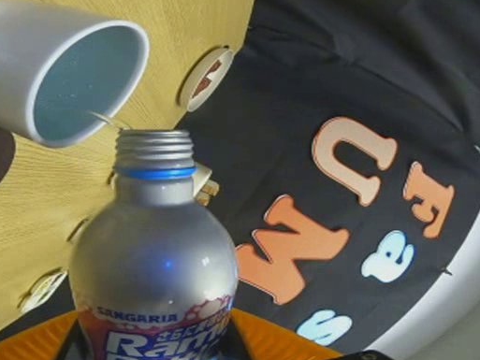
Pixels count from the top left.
**Question:** What's the depth to the silver aluminium bottle at pixel (155, 265)?
**Answer:** 3.4 inches

**Question:** What's the depth to the point at (175, 292)?
**Answer:** 3.5 inches

**Question:** What's the depth to the point at (303, 341)?
**Answer:** 4.1 inches

